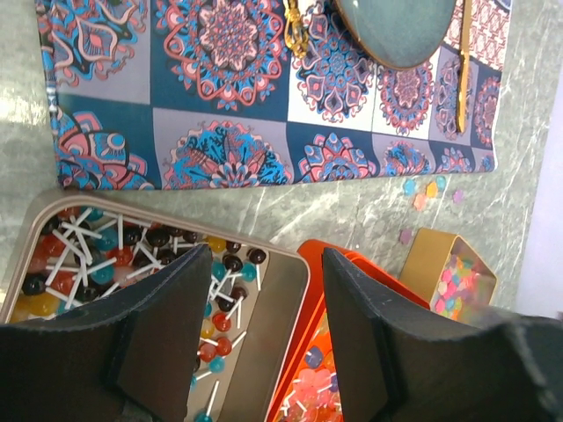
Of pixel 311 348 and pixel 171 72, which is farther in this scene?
pixel 311 348

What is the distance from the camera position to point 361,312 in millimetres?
82

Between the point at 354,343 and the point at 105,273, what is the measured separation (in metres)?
0.181

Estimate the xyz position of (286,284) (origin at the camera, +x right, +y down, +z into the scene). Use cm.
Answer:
(0.5, 5.9, 28.5)

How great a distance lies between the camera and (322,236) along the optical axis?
13.92 inches

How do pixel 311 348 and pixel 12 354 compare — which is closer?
pixel 12 354

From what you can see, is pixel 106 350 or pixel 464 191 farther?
pixel 464 191

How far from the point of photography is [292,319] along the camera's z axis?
0.892 ft

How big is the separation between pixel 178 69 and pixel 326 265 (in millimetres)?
178

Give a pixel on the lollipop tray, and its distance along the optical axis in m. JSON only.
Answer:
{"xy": [280, 309], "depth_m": 0.285}

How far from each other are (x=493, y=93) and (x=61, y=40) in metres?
0.576

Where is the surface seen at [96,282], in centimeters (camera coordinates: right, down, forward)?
(-11.6, 4.4, 21.6)

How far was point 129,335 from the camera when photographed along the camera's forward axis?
71 mm

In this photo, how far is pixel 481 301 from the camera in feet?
1.800

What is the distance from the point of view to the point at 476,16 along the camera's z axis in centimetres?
46.5

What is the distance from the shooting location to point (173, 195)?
0.251 meters

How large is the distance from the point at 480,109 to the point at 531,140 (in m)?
0.253

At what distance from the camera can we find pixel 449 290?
20.92 inches
